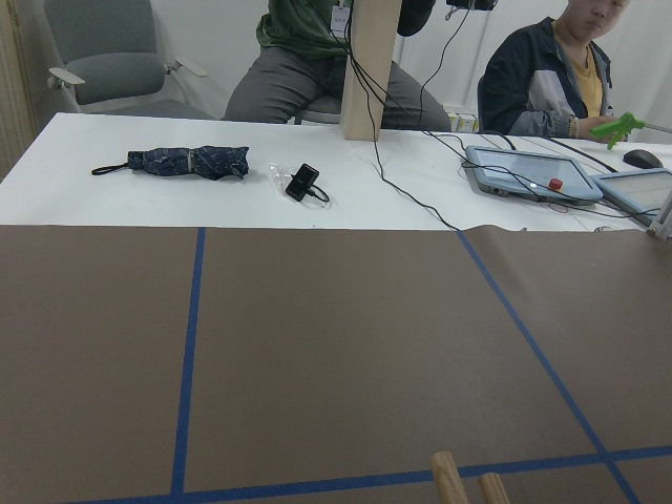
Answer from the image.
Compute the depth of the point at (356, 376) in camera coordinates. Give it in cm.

The point at (356, 376) sits about 51.9cm away.

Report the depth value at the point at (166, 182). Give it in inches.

I'd say 39.7in.

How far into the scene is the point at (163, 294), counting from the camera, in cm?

Around 58.5cm.

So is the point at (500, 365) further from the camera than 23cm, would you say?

Yes.

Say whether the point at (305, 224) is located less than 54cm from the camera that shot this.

No.

